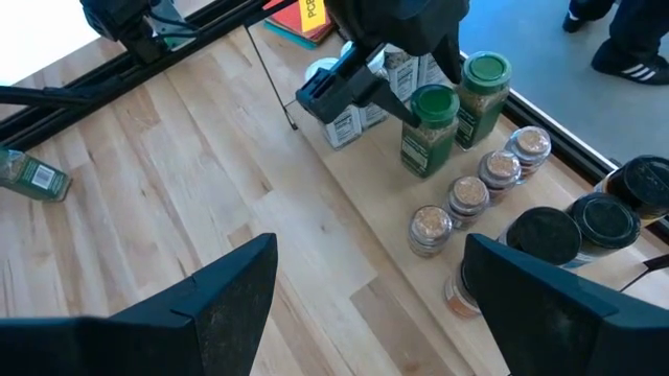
How far is the green-capped jar at [429, 140] displaced sideways from the gripper fingers (cm)? -> Right by 7.4 centimetres
Q: how far are the fingertips from the spice jar at [431, 226] (cm)? -> 21.5 centimetres
Left or right of the gripper: the green lid at [486, 71]? -> Right
Teleop check — nudging the hand 9.6 centimetres forward, would it still be short of the green-capped jar at [429, 140]? Yes or no? -> Yes
After a 50 centimetres push forward along its pointing axis, is the end effector still shy of the green lid at [486, 71]? Yes or no? -> No
Quick one: in the hand's frame, is the green lid at [486, 71] up or down from the tool line, and how far (cm)? -> Up by 4.8 centimetres
